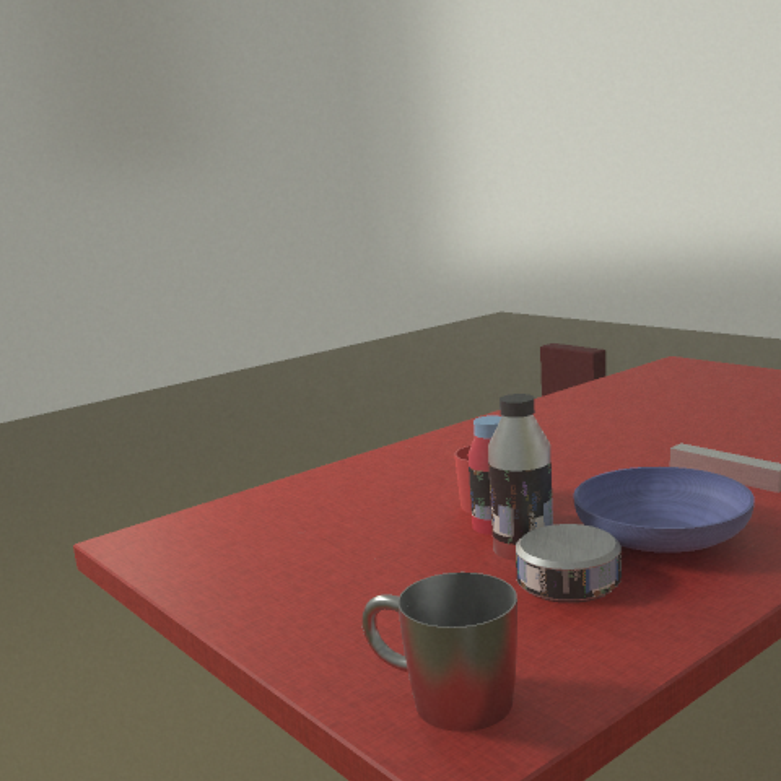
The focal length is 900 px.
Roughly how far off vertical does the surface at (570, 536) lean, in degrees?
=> 90°.
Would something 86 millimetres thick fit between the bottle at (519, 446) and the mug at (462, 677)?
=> Yes.
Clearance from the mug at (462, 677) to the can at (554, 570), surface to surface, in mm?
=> 112 millimetres.
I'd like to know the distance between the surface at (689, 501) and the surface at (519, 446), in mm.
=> 202 millimetres.
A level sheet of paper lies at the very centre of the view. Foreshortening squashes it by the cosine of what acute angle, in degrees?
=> 76°.
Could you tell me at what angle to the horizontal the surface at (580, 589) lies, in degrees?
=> 90°.
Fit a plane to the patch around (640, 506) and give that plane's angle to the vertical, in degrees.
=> 64°.
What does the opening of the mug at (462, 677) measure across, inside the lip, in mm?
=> 73 millimetres.
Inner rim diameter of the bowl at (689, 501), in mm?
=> 149 millimetres.
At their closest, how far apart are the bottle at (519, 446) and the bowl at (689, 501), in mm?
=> 21 millimetres.
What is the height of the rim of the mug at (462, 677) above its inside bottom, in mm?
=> 71 millimetres.
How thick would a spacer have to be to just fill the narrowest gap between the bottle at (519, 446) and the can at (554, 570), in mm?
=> 8 millimetres.
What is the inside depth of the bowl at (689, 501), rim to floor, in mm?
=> 38 millimetres.
